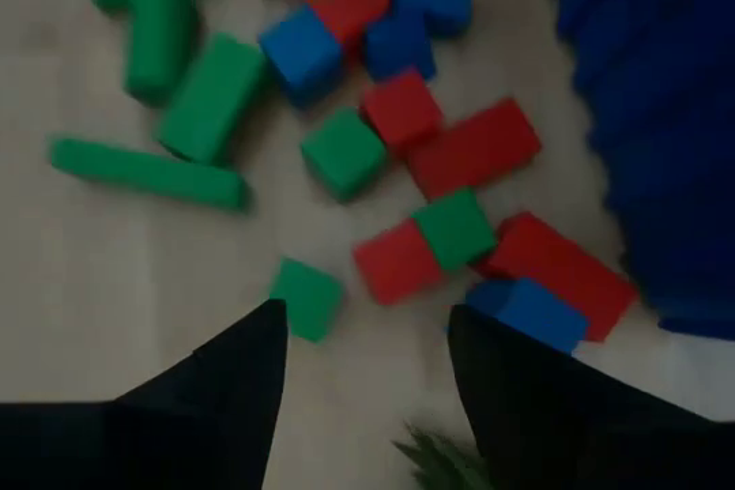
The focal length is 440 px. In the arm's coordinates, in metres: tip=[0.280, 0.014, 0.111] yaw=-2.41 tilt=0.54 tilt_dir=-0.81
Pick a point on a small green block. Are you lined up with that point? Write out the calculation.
Small green block: at (304, 298)
Spot straight below the gripper: (352, 324)
Offset right in the picture ≈ -0.023 m
Offset up in the picture ≈ 0.011 m
Picture right, in the arm's axes = (cos(yaw), sin(yaw)) = (cos(-2.41), sin(-2.41)) = (-0.744, -0.668)
Picture up, in the arm's axes = (-sin(yaw), cos(yaw)) = (0.668, -0.744)
Move = offset right × picture right + offset up × picture up = -0.023 × (-0.744, -0.668) + 0.011 × (0.668, -0.744) = (0.024, 0.007) m
Goal = tip + move = (0.280, 0.014) + (0.024, 0.007) = (0.304, 0.021) m
Length of the move = √(0.024² + 0.007²) = 0.025 m
Lined up (within 0.02 m)? 0.025 ≥ 0.02, so no
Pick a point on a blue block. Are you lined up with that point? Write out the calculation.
Blue block: at (542, 316)
Spot straight below the gripper: (352, 324)
Offset right in the picture ≈ 0.071 m
Offset up in the picture ≈ 0.003 m
Picture right, in the arm's axes = (cos(yaw), sin(yaw)) = (cos(-2.41), sin(-2.41)) = (-0.744, -0.668)
Picture up, in the arm's axes = (-sin(yaw), cos(yaw)) = (0.668, -0.744)
Move = offset right × picture right + offset up × picture up = 0.071 × (-0.744, -0.668) + 0.003 × (0.668, -0.744) = (-0.051, -0.050) m
Goal = tip + move = (0.280, 0.014) + (-0.051, -0.050) = (0.229, -0.036) m
Length of the move = √((-0.051)² + (-0.050)²) = 0.071 m
Lined up (within 0.02 m)? 0.071 ≥ 0.02, so no
